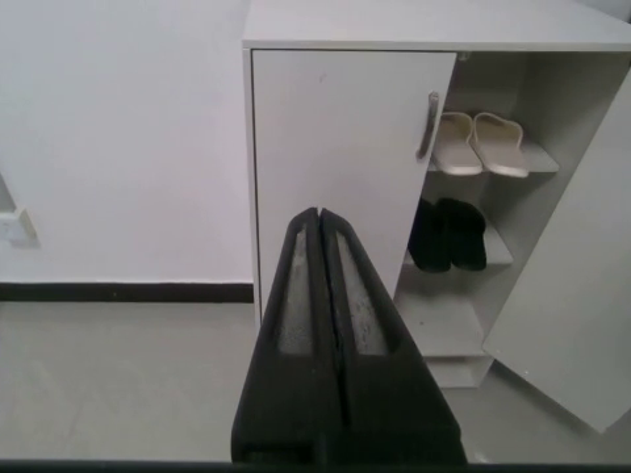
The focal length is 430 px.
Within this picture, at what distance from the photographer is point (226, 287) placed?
1.001m

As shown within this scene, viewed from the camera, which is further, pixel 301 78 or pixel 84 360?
pixel 84 360

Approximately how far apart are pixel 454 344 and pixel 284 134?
0.576 m

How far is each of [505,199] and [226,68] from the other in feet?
1.742

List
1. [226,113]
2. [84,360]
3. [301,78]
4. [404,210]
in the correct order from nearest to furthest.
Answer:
1. [301,78]
2. [404,210]
3. [226,113]
4. [84,360]

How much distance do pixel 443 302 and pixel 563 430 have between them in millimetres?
335

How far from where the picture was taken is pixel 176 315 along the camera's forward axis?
0.991 metres

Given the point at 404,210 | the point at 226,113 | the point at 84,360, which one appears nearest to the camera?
the point at 404,210

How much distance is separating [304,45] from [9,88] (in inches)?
21.77

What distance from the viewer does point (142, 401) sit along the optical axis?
837mm

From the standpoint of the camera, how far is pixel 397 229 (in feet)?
2.005

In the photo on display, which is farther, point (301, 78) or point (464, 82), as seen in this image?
point (464, 82)

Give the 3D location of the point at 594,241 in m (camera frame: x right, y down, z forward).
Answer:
(0.377, 0.006, 0.609)

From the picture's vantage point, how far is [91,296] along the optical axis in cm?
98.7

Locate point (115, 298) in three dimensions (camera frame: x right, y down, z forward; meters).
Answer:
(-0.480, 0.150, 0.999)

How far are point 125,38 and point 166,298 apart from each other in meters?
0.587

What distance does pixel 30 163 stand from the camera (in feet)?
2.509

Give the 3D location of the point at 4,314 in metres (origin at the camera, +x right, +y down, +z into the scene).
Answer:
(-0.729, 0.183, 0.954)

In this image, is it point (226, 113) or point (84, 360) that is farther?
point (84, 360)

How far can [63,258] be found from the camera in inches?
36.15

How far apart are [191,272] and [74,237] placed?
0.852ft

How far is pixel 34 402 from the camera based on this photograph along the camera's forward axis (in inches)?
32.14

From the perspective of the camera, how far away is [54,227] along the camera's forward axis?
2.838 feet
